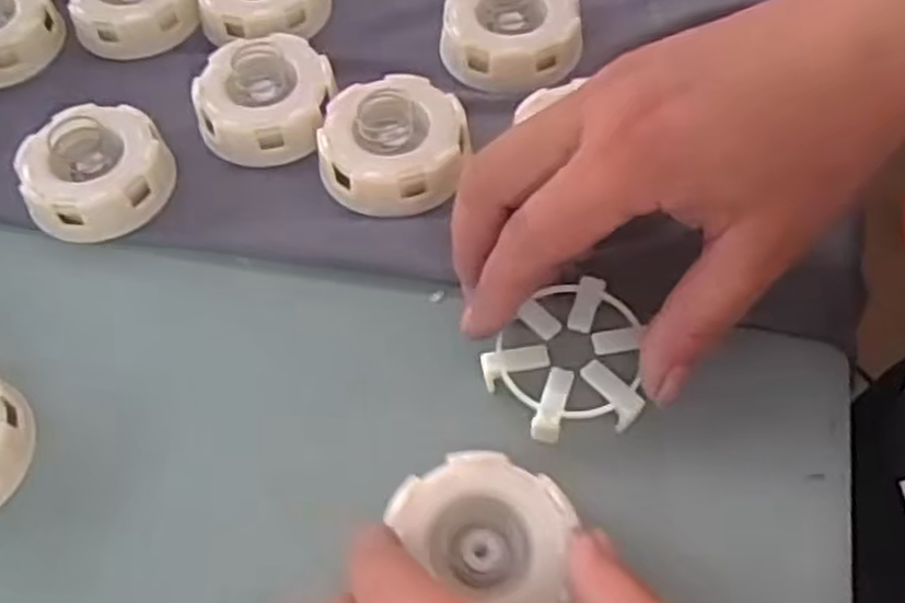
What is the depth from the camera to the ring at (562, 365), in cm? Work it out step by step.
Opposite edges: (554, 284), (554, 443)
Physical span across the view ≈ 5.5 cm
Apparent span = 443 - 284 = 159 px
Focal length ≈ 840 px
Depth = focal length · physical span / apparent span = 840 · 5.5 / 159 = 29.1 cm
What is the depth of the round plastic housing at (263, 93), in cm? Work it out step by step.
Opposite edges: (191, 92), (336, 92)
Physical span across the view ≈ 6.3 cm
Apparent span = 336 - 191 = 145 px
Depth = focal length · physical span / apparent span = 840 · 6.3 / 145 = 36.5 cm
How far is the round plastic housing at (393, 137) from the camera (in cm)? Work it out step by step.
Opposite edges: (316, 146), (470, 146)
Physical span across the view ≈ 6.3 cm
Apparent span = 470 - 316 = 154 px
Depth = focal length · physical span / apparent span = 840 · 6.3 / 154 = 34.4 cm
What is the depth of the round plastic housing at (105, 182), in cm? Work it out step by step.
Opposite edges: (14, 172), (177, 172)
Physical span across the view ≈ 6.8 cm
Apparent span = 177 - 14 = 163 px
Depth = focal length · physical span / apparent span = 840 · 6.8 / 163 = 35.0 cm
